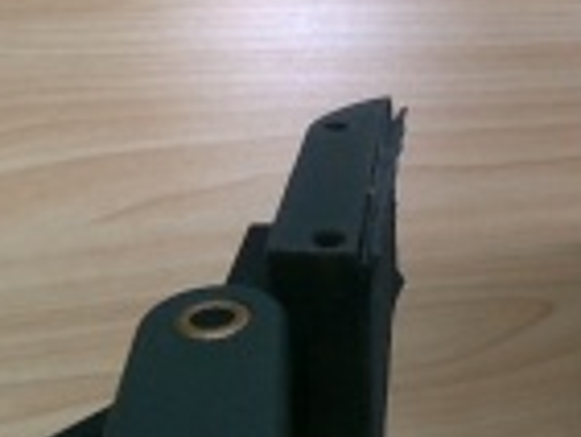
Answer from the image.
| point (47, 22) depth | 28.4 cm |
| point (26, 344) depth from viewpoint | 21.2 cm |
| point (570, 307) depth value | 22.6 cm |
